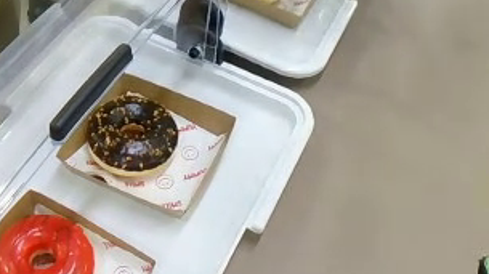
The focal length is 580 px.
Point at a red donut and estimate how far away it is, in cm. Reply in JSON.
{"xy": [45, 261], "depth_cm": 48.5}
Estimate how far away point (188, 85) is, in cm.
65.1
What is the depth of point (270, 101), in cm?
65.3
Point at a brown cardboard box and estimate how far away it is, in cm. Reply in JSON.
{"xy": [220, 122], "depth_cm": 61.8}
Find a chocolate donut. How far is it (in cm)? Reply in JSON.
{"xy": [130, 133], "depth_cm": 57.0}
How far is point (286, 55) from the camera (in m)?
0.71
